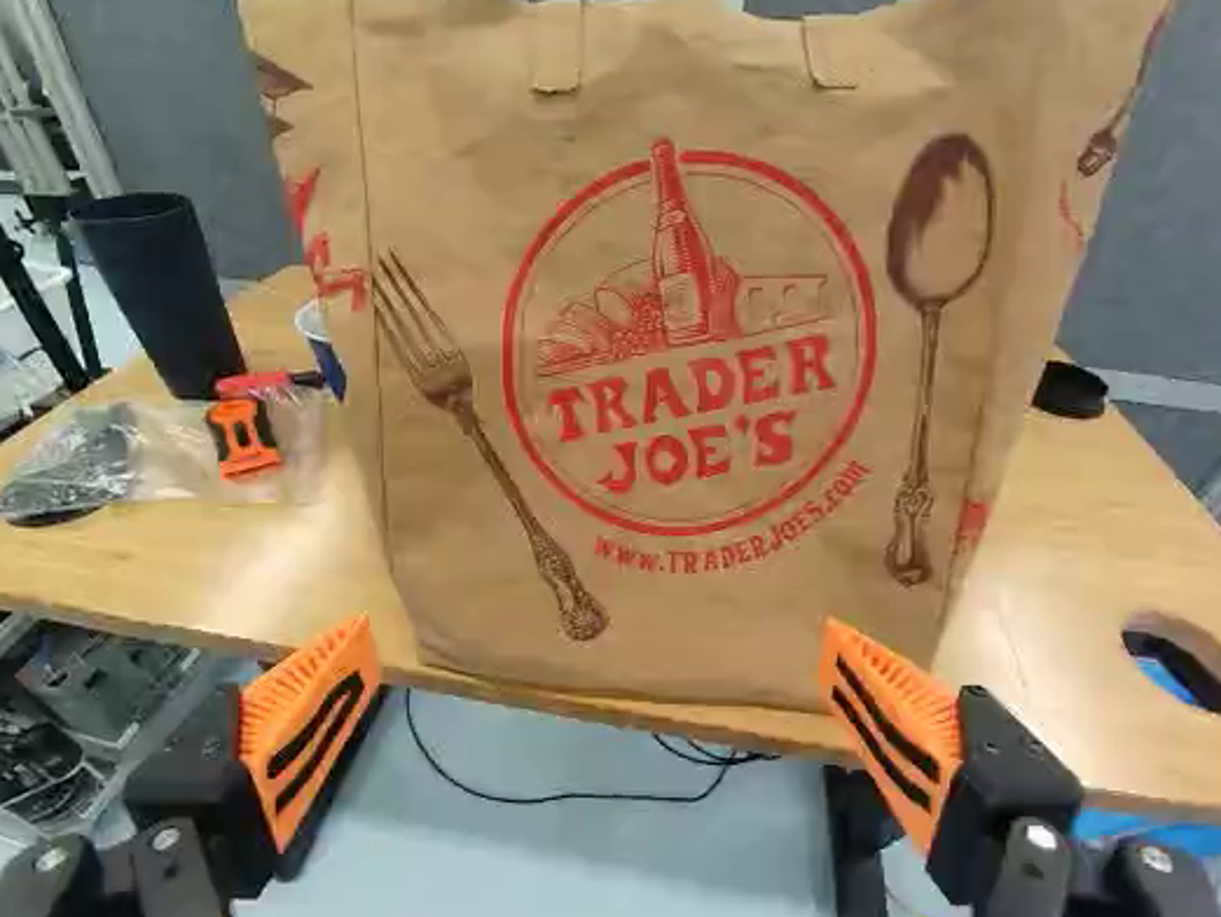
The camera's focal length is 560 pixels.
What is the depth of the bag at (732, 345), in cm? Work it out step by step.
Physical span ≈ 32.4 cm
Opposite edges: (714, 4), (752, 700)
Apparent span = sqrt((752 - 714)^2 + (700 - 4)^2) = 697 px
Depth = focal length * physical span / apparent span = 560 * 32.4 / 697 = 26.0 cm
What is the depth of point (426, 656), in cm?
32.5
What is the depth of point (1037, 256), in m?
0.215
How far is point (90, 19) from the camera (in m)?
0.691
